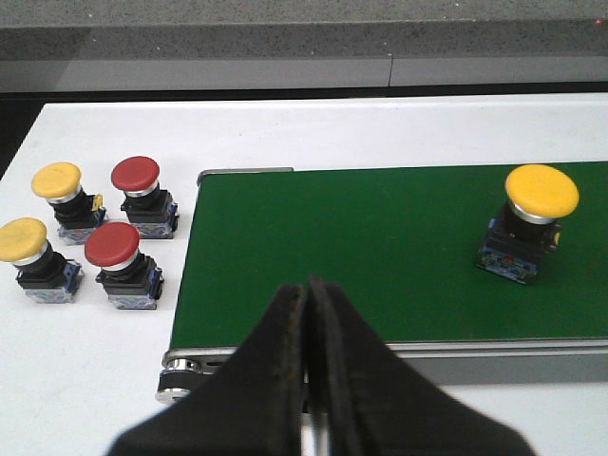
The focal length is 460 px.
Input: As a shutter curtain closes across the frame starting from the left, which is hidden last, the red button cap seen at <136, 173> or the yellow button seen at <539, 189>?
Output: The yellow button
Input: Does the left half of the photo contain more or less of the red button cap seen at <136, 173> than the right half?
Output: More
